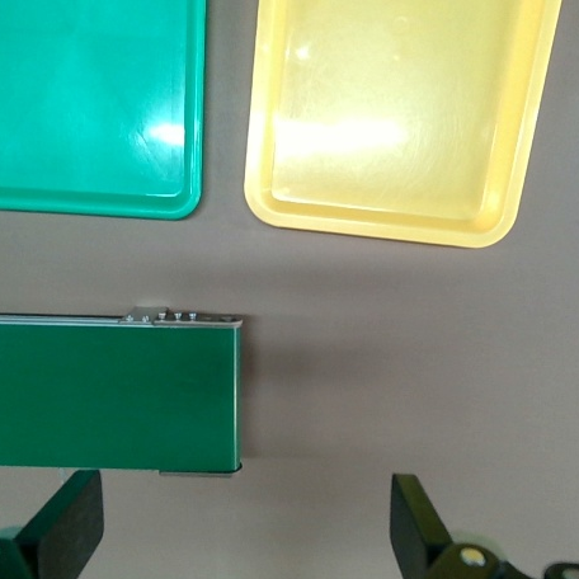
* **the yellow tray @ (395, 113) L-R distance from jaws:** 12.3cm right
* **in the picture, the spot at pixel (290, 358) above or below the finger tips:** above
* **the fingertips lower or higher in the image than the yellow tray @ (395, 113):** lower
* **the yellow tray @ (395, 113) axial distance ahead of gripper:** 34.2cm
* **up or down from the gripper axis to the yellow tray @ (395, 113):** up
